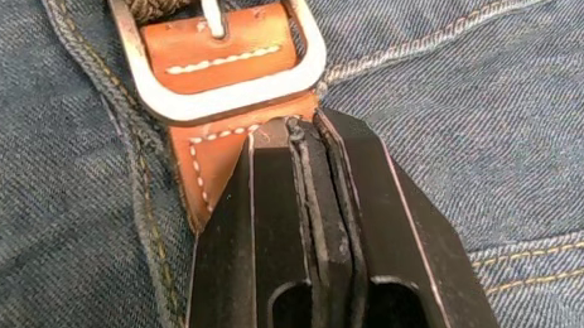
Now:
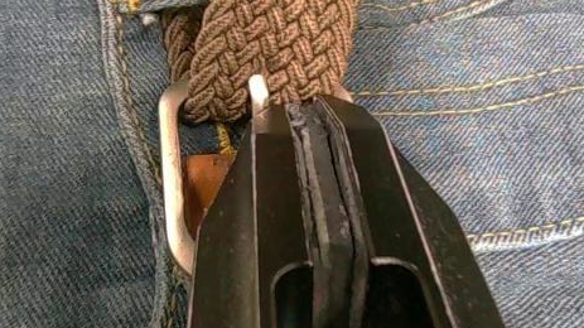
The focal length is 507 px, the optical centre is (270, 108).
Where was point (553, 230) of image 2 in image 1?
[440, 34]
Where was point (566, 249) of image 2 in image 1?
[456, 48]
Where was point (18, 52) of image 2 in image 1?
out of view
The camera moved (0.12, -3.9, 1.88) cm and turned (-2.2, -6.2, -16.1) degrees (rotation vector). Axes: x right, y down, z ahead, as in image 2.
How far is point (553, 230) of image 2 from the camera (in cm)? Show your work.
In image 1: (440, 34)
Lens distortion: small
With the camera's turn undone = (440, 34) rotated by (2.2, 6.2, 16.1) degrees = (522, 71)
Parallax in y = 71 - 230 = -159 px
Pixels from centre = 71 - 108 = -37 px
Depth = (focal length * move down - pixels from centre * move ahead) / parallax = (507 * (-3.9) - (-37) * 1.88) / (-159) = (-1977.3 - (-69.56)) / (-159) = -1907.74 / (-159) = 12.0 cm
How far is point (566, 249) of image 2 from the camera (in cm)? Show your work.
In image 1: (456, 48)
Lens distortion: small
With the camera's turn undone = (456, 48) rotated by (2.2, 6.2, 16.1) degrees = (534, 90)
Parallax in y = 90 - 249 = -159 px
Pixels from centre = 90 - 108 = -18 px
Depth = (focal length * move down - pixels from centre * move ahead) / parallax = (507 * (-3.9) - (-18) * 1.88) / (-159) = (-1977.3 - (-33.84)) / (-159) = -1943.46 / (-159) = 12.2 cm
